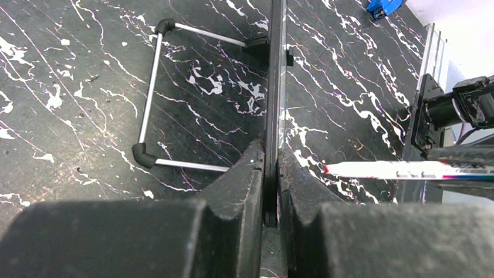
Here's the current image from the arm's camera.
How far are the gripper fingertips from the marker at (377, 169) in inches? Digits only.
2.5
